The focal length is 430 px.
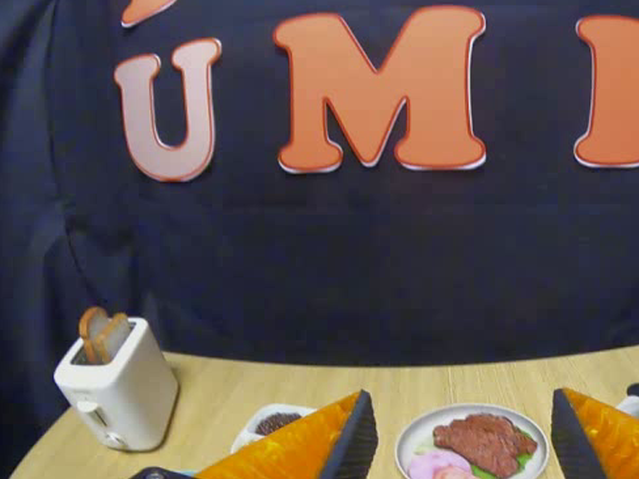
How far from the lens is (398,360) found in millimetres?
847

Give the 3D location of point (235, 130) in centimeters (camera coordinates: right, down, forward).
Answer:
(-16.9, -22.6, 77.7)

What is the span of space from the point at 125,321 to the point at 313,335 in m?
0.401

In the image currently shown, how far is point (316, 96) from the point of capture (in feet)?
2.304

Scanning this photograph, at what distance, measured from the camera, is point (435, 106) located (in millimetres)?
647

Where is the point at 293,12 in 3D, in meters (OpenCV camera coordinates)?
(-0.078, -0.448, 0.664)

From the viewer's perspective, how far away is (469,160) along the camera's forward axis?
26.03 inches

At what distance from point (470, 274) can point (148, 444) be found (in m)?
0.646

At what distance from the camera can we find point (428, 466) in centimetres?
45.6

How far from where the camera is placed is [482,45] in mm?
589

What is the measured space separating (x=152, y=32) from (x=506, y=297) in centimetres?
94.8

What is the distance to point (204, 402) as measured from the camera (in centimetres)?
70.1

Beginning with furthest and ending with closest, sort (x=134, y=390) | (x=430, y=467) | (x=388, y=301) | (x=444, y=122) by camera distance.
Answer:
(x=388, y=301) > (x=444, y=122) > (x=134, y=390) > (x=430, y=467)

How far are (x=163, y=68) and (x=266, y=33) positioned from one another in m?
0.247

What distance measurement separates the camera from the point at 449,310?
0.773 meters

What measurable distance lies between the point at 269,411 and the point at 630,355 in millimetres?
639

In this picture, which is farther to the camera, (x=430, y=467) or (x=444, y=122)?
(x=444, y=122)

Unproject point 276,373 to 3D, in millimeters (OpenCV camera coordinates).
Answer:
(-95, 286, 783)

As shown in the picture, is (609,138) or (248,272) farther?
(248,272)

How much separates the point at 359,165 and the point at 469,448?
0.533 m

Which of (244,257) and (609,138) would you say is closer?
(609,138)

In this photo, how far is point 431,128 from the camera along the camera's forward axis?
662 mm

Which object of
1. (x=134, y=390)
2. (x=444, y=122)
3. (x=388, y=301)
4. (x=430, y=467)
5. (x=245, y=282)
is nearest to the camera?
(x=430, y=467)
